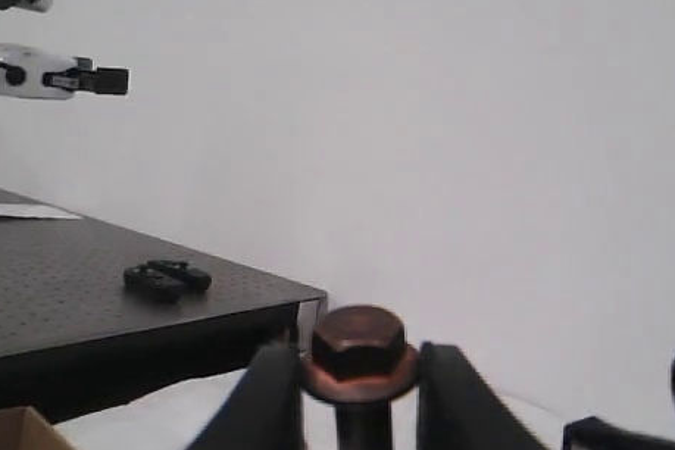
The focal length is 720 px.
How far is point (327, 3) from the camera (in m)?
1.06
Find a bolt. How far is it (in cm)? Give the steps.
Location: (359, 341)
Endpoints: (312, 343), (405, 343)
Span in the image = 405 − 312 = 93 px
Real span ≈ 1.5 cm
Distance from the camera = focal length × real span ÷ span in the image = 720 × 1.5 ÷ 93 = 11.6 cm
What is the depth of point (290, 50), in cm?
110.2
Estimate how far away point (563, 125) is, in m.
0.86
